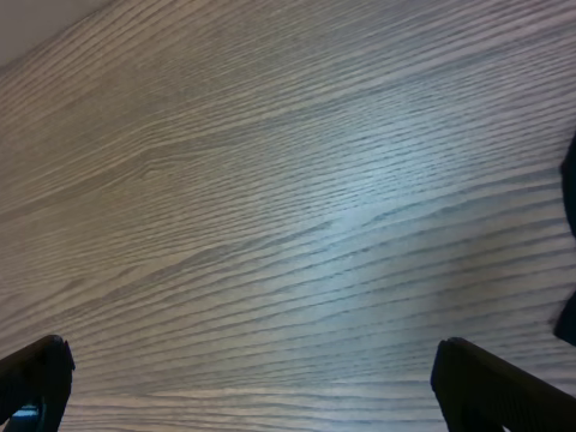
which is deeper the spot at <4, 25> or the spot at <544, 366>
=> Depth comparison of the spot at <4, 25> and the spot at <544, 366>: the farther is the spot at <4, 25>.
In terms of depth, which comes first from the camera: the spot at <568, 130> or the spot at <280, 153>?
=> In this photo, of the spot at <568, 130> and the spot at <280, 153>, the one closer to the camera is the spot at <568, 130>.
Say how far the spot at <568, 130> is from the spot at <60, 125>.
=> A straight line from the spot at <568, 130> to the spot at <60, 125> would be 43 centimeters long.
